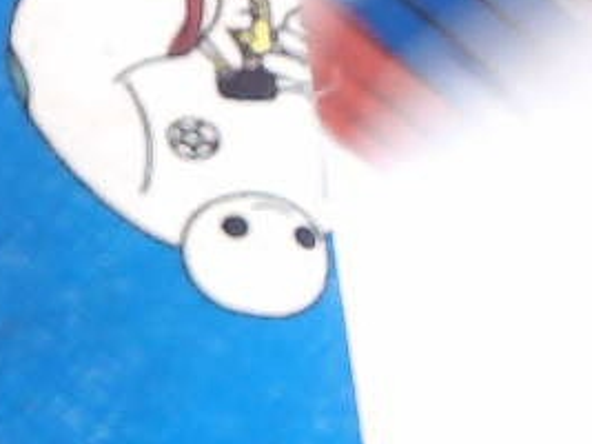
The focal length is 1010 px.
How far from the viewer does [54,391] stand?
0.258 feet

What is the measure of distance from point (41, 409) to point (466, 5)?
36.2 centimetres

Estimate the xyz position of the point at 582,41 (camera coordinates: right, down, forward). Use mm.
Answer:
(108, -68, 419)

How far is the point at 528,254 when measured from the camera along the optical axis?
0.372 meters

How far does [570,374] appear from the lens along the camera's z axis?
35.4 centimetres

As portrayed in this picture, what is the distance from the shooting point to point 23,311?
80mm

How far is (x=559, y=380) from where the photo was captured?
0.352 metres

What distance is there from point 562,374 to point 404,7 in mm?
152

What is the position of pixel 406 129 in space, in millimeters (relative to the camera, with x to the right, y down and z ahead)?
(40, -33, 385)

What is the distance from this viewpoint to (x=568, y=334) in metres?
0.361

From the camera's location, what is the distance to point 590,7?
1.401 ft

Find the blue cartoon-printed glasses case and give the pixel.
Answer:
[36,409]

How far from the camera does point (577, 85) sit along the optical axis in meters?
0.410
